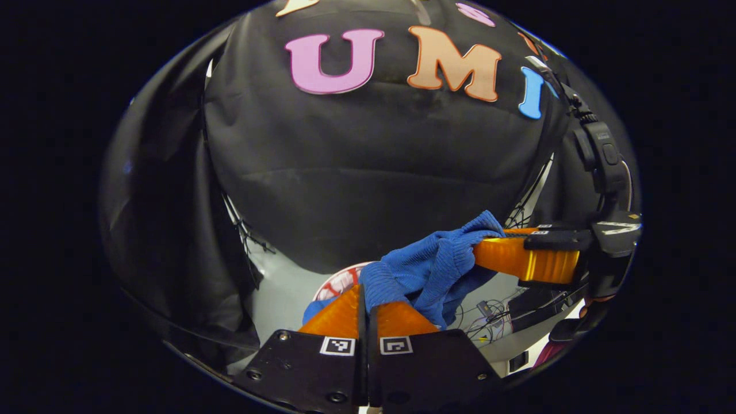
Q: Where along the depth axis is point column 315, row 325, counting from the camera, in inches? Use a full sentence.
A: Seen from the camera, point column 315, row 325 lies at a depth of 3.2 inches.
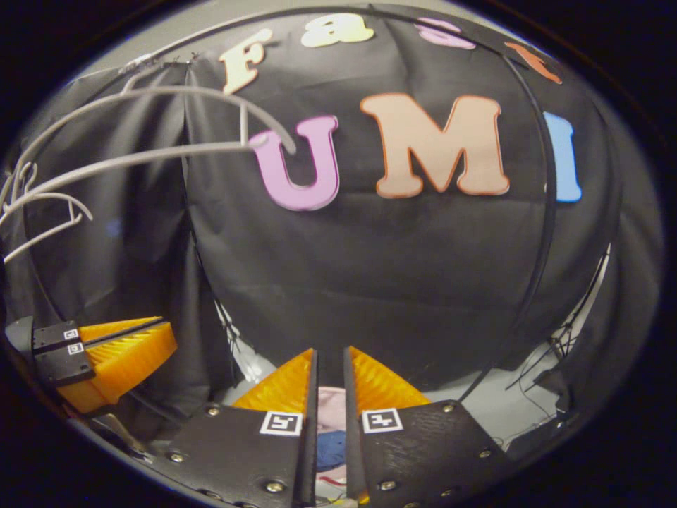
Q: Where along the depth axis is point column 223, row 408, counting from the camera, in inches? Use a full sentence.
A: Seen from the camera, point column 223, row 408 lies at a depth of 2.3 inches.
